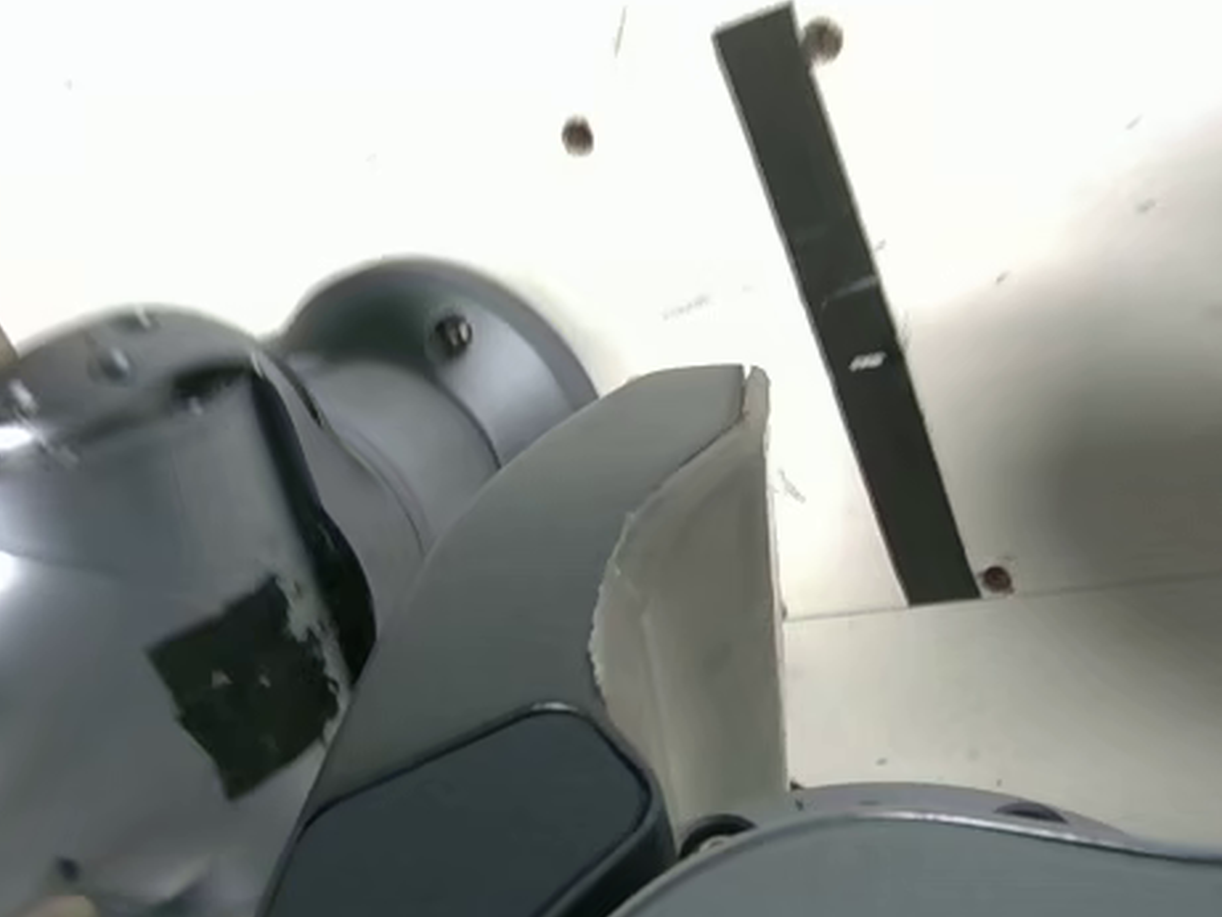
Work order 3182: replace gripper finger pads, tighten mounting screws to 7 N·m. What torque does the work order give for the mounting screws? The work order gives a torque of 7 N·m for the mounting screws.
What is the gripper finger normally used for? It is used for grasping and holding objects.
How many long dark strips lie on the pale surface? Just one
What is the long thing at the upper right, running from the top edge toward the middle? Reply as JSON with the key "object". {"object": "dark strip"}
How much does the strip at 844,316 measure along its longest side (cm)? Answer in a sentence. In real life, the strip at 844,316 is about 14.9 cm long.
